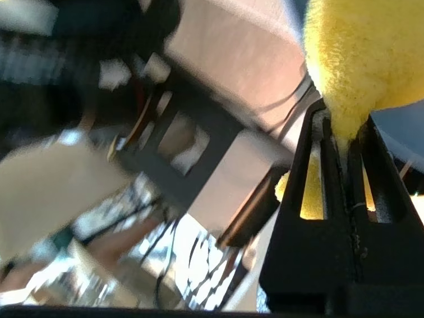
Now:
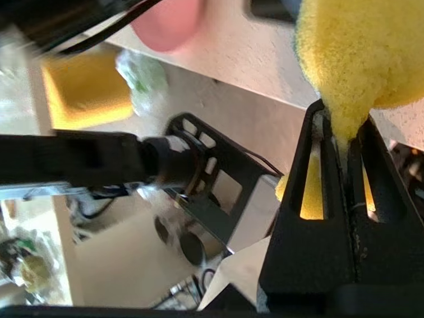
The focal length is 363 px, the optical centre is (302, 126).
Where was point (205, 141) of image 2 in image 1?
[155, 70]
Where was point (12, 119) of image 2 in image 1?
out of view
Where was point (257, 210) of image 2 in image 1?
[230, 176]
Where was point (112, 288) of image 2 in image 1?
[35, 197]
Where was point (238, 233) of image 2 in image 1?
[201, 201]
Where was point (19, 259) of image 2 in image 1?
out of view
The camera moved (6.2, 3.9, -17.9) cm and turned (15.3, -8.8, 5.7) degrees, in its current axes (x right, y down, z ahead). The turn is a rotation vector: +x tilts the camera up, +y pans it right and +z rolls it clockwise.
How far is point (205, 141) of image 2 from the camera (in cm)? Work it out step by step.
In image 1: (155, 70)
Lens distortion: small
Without the rotation = (155, 70) rotated by (-15.3, 8.8, -5.7) degrees = (217, 179)
Shift in y = 179 - 141 = 38 px
Pixels from centre = 179 - 126 = 53 px
Depth = (focal length * move down - pixels from centre * move ahead) / shift = (363 * 3.9 - 53 * (-17.9)) / 38 = (1415.7 - (-948.7)) / 38 = 2364.4 / 38 = 62.2 cm
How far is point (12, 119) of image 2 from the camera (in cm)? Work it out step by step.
In image 1: out of view, so can't triangulate
Estimated depth: about 116.5 cm
